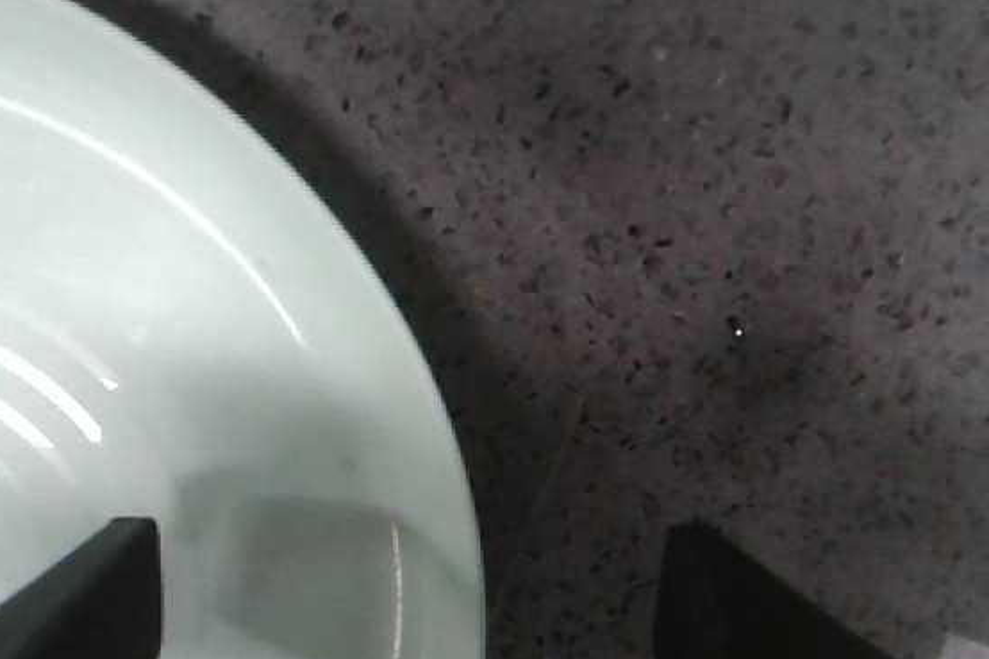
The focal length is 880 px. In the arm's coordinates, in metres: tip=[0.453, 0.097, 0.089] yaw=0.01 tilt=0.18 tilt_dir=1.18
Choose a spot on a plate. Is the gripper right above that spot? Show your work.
Plate: pixel (109, 313)
Spot straight below the gripper: (404, 527)
Gap right in the image ≈ -0.046 m
Gap up in the image ≈ 0.032 m
Image right, in the arm's axes = (cos(yaw), sin(yaw)) = (cos(0.01), sin(0.01)) = (1.000, 0.010)
Image up, in the arm's axes = (-sin(yaw), cos(yaw)) = (-0.010, 1.000)
Move = gap right × image right + gap up × image up = -0.046 × (1.000, 0.010) + 0.032 × (-0.010, 1.000) = (-0.046, 0.032) m
Target = tip + move = (0.453, 0.097) + (-0.046, 0.032) = (0.407, 0.129) m
Length of the move = √((-0.046)² + 0.032²) = 0.056 m
Lined up (within 0.02 m)? 0.056 ≥ 0.02, so no
